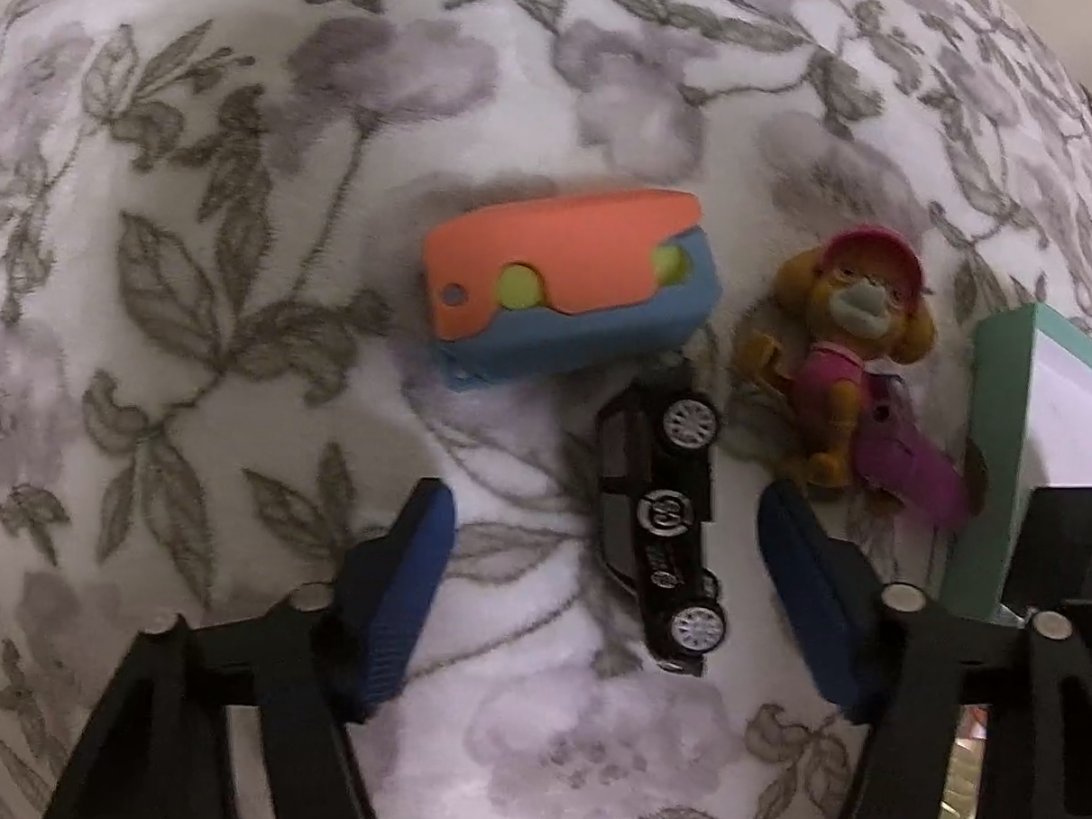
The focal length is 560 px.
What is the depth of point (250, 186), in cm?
12.5
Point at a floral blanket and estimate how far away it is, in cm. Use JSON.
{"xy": [286, 9], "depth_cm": 13.7}
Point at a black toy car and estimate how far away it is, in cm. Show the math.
Position in the image: (656, 428)
Edges: (601, 522), (710, 518)
Apparent span = sqrt((710 - 601)^2 + (522 - 518)^2) = 109 px
Actual span ≈ 2.3 cm
Depth = focal length * actual span / apparent span = 560 * 2.3 / 109 = 11.8 cm
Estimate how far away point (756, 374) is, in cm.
13.8
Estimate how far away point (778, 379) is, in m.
0.14
